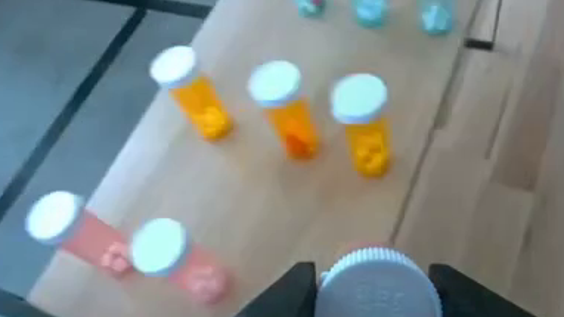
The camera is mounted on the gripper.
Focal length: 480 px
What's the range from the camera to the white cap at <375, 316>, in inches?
Its depth is about 3.4 inches.
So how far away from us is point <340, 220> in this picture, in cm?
Point <340, 220> sits about 26.4 centimeters away.
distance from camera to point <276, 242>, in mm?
Depth: 268 millimeters.
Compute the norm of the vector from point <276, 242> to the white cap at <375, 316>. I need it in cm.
Close to 18.3 centimeters.
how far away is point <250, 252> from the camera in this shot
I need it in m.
I'd estimate 0.269 meters.
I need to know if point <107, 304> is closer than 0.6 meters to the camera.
Yes.
